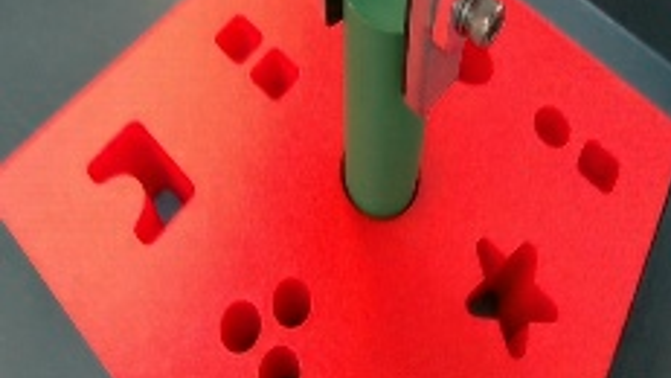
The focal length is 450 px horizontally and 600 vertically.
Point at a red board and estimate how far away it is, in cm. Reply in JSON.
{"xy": [271, 335], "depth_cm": 16.9}
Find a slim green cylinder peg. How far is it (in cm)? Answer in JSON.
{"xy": [384, 138], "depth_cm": 16.3}
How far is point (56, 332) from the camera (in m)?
0.209
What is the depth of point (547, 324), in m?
0.182
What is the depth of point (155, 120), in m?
0.202
